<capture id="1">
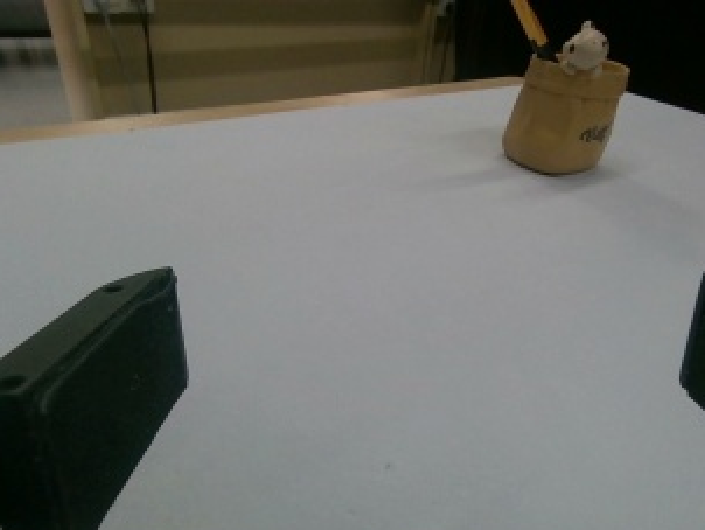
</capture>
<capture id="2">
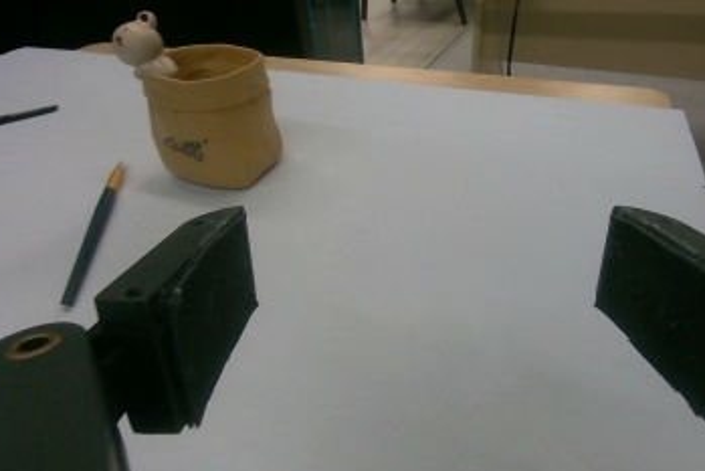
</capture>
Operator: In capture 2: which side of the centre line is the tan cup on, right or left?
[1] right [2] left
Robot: 2
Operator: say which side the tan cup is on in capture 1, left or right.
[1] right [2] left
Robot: 1
